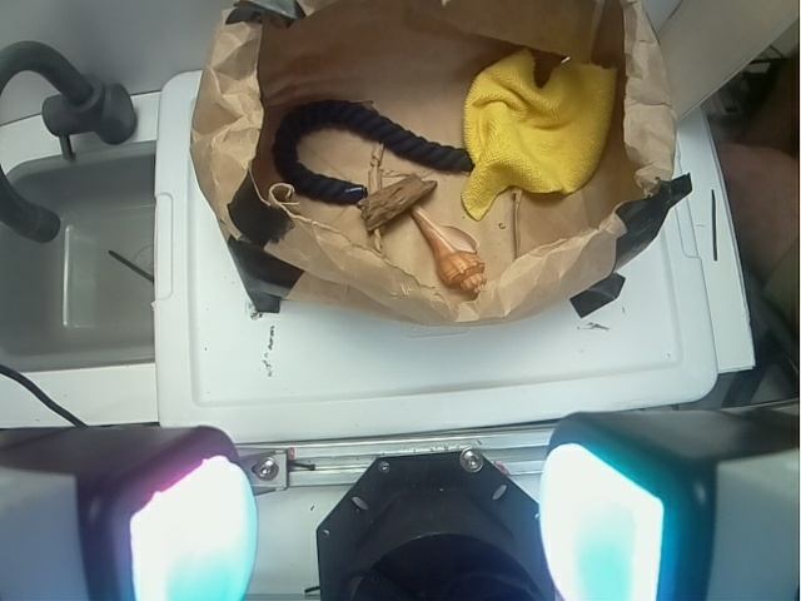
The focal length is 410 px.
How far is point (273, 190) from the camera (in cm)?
17.9
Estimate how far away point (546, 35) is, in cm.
24.2
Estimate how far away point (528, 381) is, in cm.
29.2
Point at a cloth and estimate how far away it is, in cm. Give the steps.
Position in the image: (535, 138)
Endpoints: (465, 133), (606, 137)
Span in the image = sqrt((606 - 465)^2 + (137 - 133)^2) = 141 px
Physical span: about 9.6 cm
Distance from the camera = focal length * physical span / span in the image = 410 * 9.6 / 141 = 27.9 cm
